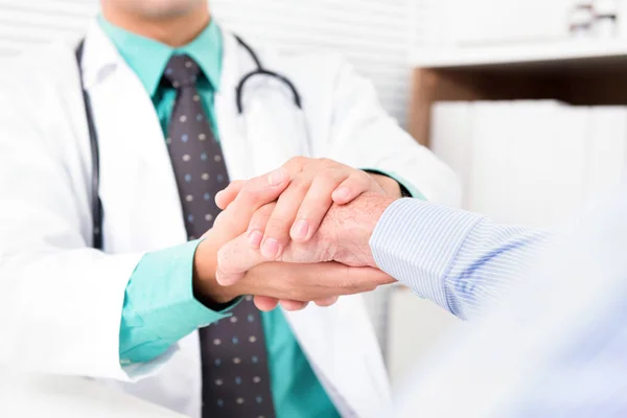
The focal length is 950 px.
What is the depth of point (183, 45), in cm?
122.6
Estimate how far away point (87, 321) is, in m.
0.925
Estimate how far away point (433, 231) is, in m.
0.794
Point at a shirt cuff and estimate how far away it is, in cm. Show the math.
Location: (162, 304)
Edge pixels: (136, 362), (191, 241)
Apparent span = √((191 - 136)² + (362 - 241)²) = 133 px
Physical span ≈ 13.0 cm
Distance from the camera = focal length · physical span / apparent span = 950 · 13.0 / 133 = 92.9 cm
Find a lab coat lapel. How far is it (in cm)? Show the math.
Location: (131, 155)
Edge pixels: (95, 25), (152, 249)
Apparent span = √((152 - 95)² + (249 - 25)²) = 231 px
Physical span ≈ 27.0 cm
Distance from the camera = focal length · physical span / apparent span = 950 · 27.0 / 231 = 111.0 cm
